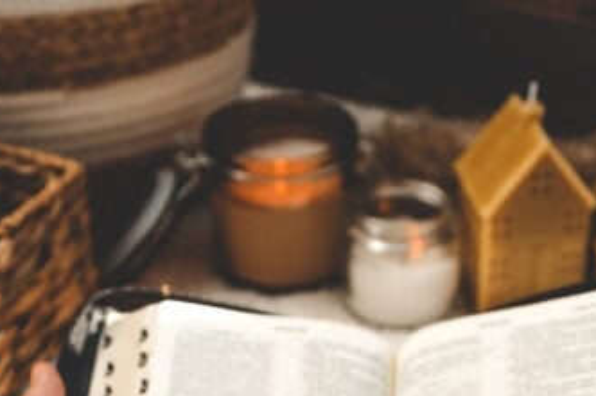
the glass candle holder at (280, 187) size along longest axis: 10 cm
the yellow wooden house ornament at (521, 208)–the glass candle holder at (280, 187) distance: 12 cm
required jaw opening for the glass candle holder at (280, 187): 7 cm
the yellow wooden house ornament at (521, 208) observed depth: 94 cm
